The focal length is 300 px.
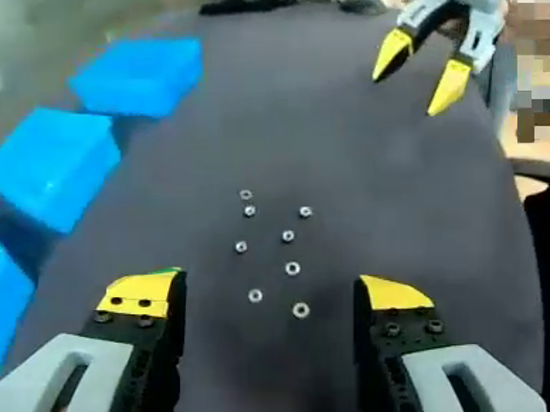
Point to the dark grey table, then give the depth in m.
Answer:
(379, 176), 0.254 m

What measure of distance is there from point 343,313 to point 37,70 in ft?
1.92

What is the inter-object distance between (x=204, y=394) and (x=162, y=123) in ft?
0.94

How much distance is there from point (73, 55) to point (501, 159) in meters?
0.71

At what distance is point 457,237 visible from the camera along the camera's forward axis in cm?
20.9

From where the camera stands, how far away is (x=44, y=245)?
0.758 feet

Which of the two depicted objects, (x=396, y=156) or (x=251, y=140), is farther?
(x=251, y=140)

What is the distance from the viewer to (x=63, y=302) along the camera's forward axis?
0.650ft

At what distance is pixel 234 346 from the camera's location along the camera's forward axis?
18.1cm

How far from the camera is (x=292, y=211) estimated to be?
24.1 cm

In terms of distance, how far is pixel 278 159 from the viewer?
10.89 inches

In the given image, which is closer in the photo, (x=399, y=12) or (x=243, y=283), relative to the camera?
(x=243, y=283)

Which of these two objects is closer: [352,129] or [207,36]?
[352,129]

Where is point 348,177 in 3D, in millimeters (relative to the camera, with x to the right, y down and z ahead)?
(63, -24, 256)

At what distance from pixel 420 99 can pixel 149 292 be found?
0.35 metres

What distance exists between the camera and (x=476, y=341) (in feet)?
0.52

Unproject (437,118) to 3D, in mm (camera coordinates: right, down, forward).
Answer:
(184, -92, 294)

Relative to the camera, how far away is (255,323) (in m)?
0.19
